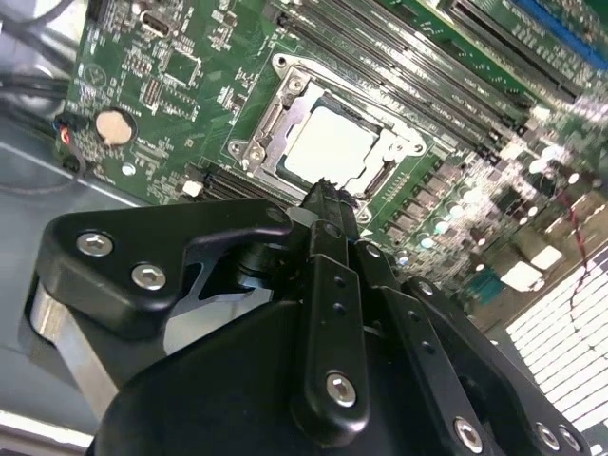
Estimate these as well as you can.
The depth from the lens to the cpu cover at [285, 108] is 21 cm.
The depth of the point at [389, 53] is 20 cm.
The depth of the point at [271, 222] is 11 cm.
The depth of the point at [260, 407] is 6 cm.
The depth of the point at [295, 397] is 6 cm.
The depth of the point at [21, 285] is 16 cm.
